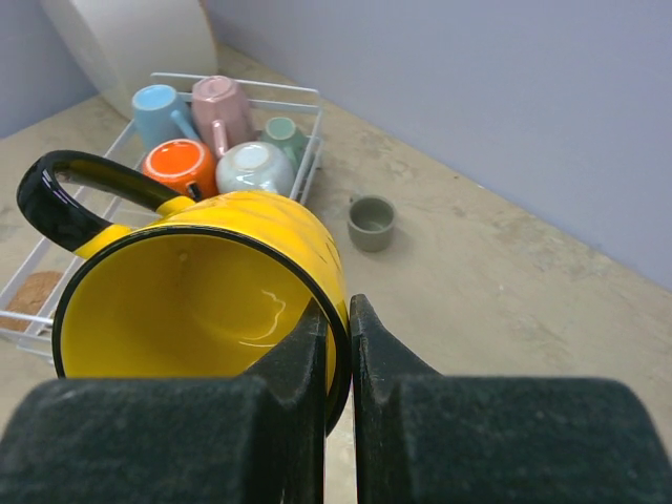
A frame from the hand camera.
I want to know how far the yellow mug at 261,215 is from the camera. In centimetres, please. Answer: ~13.5 centimetres.
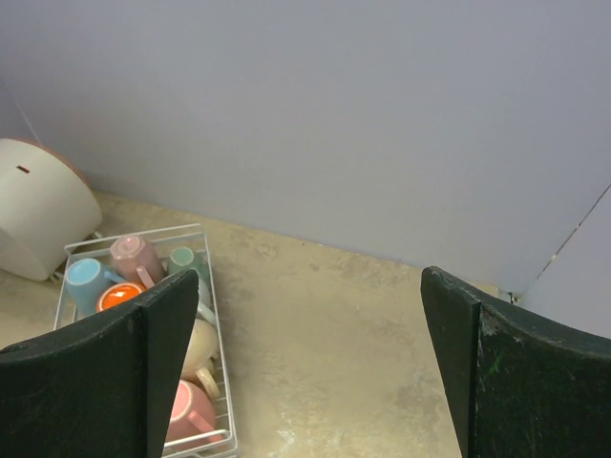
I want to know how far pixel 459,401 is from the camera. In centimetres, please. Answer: ~11.2 centimetres.
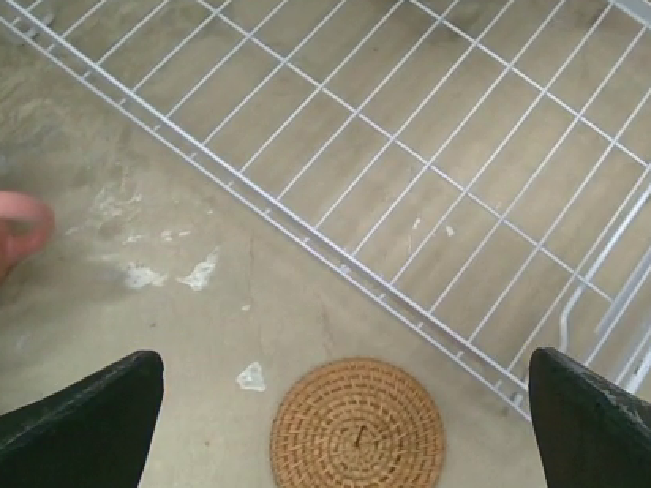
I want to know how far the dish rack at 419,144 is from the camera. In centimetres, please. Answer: ~40.3 centimetres.
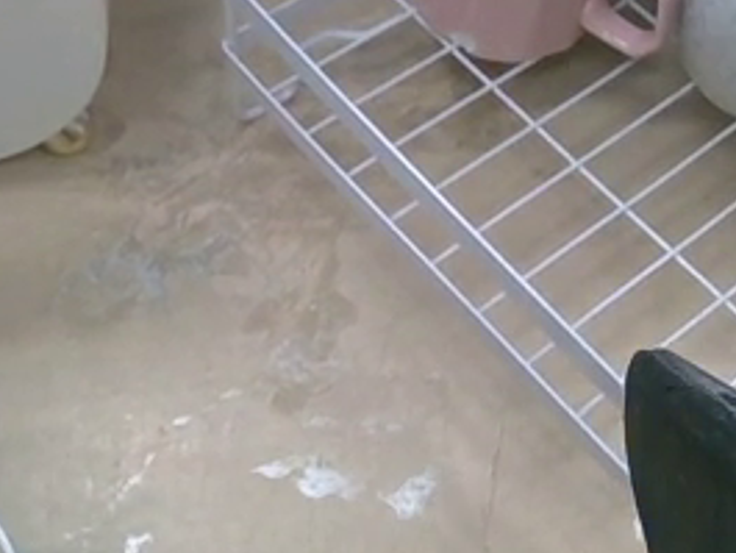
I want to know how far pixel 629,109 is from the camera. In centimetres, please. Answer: ~51.5 centimetres.
